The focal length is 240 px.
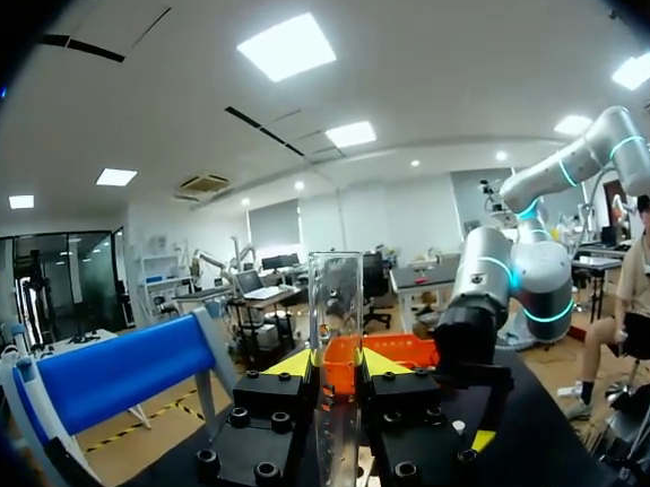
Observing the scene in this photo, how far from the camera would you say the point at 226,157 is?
10.156 ft

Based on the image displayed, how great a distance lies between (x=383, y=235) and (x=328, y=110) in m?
3.264

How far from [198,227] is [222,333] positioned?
2.687 m

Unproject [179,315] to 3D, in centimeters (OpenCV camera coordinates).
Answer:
(-264.1, 124.2, 360.4)

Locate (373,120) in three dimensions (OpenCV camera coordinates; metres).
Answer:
(0.588, -1.556, 2.689)

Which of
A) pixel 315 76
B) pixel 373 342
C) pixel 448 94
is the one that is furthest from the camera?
pixel 448 94

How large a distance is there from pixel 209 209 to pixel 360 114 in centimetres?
425.6

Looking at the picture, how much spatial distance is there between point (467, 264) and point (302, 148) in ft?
11.064

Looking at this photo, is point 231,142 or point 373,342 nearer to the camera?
point 373,342

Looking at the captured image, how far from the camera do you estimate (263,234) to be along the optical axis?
243.44 inches

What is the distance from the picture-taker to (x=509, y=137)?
2.847 metres

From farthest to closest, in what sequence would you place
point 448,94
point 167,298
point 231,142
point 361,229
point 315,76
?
point 361,229, point 167,298, point 231,142, point 448,94, point 315,76

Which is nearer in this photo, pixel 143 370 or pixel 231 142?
pixel 143 370

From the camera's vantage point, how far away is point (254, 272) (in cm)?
248.1

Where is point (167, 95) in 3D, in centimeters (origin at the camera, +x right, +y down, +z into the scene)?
(-140.1, -134.7, 148.7)

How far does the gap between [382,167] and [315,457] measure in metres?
4.547

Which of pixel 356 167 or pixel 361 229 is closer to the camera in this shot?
pixel 356 167

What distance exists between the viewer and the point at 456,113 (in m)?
2.434

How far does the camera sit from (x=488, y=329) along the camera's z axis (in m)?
0.201

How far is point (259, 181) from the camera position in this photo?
14.042 ft

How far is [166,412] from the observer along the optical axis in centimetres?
123.9

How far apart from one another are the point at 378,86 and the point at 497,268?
236.9 cm

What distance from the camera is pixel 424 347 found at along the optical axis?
521 millimetres
